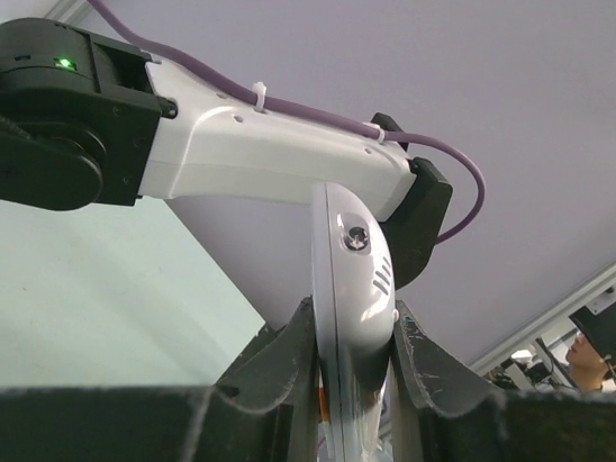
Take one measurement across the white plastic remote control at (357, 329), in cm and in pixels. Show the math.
Actual span: about 2.0 cm
Edges: (315, 331), (392, 328)
Span in the image = sqrt((392 - 315)^2 + (331 - 328)^2) = 77 px
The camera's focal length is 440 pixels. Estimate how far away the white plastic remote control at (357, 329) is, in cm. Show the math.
Distance = focal length * actual span / span in the image = 440 * 2.0 / 77 = 11.4 cm
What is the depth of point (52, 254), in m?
0.49
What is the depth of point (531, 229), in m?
0.83
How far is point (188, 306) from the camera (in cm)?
65.2
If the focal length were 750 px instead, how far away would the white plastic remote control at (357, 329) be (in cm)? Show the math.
Distance = focal length * actual span / span in the image = 750 * 2.0 / 77 = 19.5 cm
